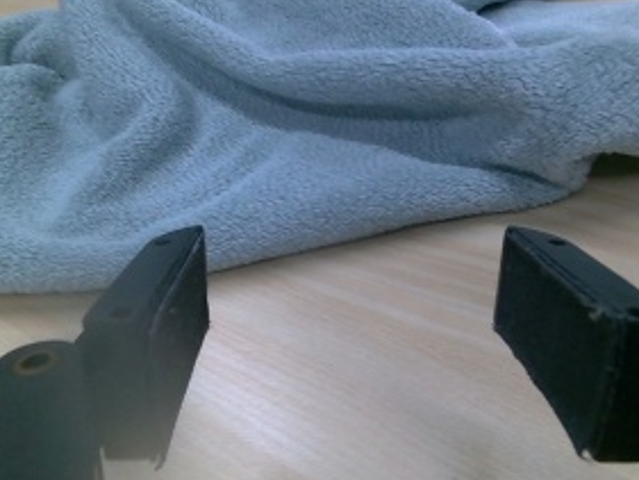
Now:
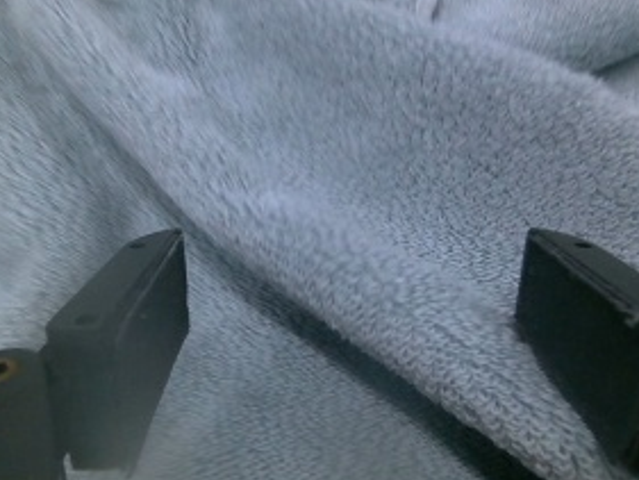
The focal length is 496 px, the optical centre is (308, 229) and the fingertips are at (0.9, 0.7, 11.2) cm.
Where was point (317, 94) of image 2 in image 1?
[303, 27]
